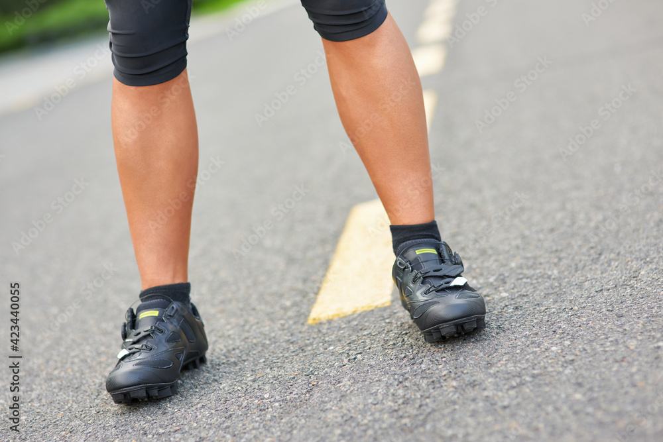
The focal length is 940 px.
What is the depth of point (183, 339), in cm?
125.7
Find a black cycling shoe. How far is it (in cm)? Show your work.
Location: (156, 350)
Opposite edges: (117, 403), (191, 305)
Span in pixels = sqrt((191 - 117)**2 + (403 - 305)**2) = 123 px
Physical span ~ 16.1 cm
Distance from the camera = focal length * physical span / span in pixels = 940 * 16.1 / 123 = 123.0 cm
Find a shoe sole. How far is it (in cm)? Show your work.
Location: (153, 387)
Opposite edges: (115, 403), (206, 360)
Span in pixels = sqrt((206 - 115)**2 + (403 - 360)**2) = 101 px
Physical span ~ 12.7 cm
Distance from the camera = focal length * physical span / span in pixels = 940 * 12.7 / 101 = 118.2 cm
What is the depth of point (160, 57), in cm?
121.4
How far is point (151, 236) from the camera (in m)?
1.269
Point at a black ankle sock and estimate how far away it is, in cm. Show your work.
Location: (413, 233)
Opposite edges: (391, 237), (439, 229)
Span in pixels = sqrt((439 - 391)**2 + (237 - 229)**2) = 49 px
Physical span ~ 6.4 cm
Distance from the camera = focal length * physical span / span in pixels = 940 * 6.4 / 49 = 122.8 cm
